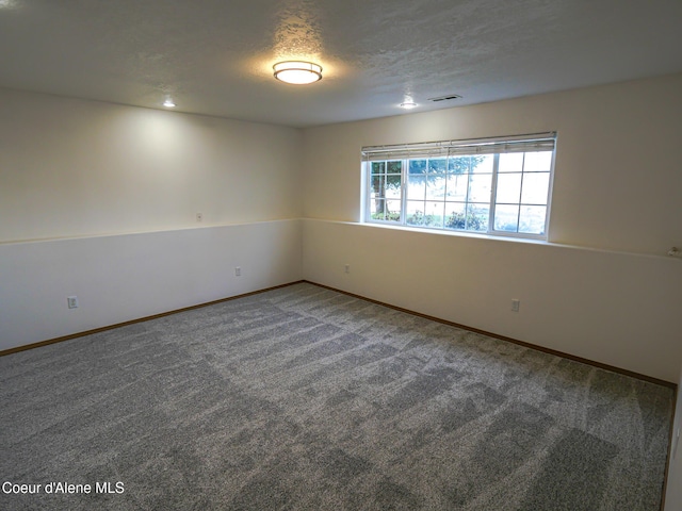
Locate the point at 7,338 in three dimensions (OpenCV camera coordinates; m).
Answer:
(-3.11, 0.77, 3.40)

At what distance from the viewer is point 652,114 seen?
112 inches

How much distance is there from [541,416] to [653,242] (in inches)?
67.7

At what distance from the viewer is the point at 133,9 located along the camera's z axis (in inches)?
68.9

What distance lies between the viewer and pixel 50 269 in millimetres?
3562

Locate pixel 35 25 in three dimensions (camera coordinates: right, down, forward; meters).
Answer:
(-1.60, -1.21, 1.92)

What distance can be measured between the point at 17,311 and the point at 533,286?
490 cm

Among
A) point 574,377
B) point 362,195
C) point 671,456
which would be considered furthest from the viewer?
point 362,195

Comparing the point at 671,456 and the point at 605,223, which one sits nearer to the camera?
the point at 671,456

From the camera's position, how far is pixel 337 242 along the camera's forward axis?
5359mm

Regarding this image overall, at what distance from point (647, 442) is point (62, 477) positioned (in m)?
3.45

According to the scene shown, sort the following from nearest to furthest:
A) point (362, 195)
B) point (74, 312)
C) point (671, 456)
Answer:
point (671, 456)
point (74, 312)
point (362, 195)

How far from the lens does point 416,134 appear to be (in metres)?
4.40

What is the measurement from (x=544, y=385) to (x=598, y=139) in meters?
2.12

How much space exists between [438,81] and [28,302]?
4.24m

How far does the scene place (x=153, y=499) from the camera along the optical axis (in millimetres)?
1837

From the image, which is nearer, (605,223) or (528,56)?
(528,56)

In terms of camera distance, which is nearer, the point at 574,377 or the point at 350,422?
the point at 350,422

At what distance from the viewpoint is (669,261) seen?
2787mm

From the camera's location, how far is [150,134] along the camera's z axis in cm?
425

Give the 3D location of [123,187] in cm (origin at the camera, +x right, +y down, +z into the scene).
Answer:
(-246, -76, 411)

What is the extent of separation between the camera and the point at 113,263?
396 cm

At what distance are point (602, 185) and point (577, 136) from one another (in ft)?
1.60
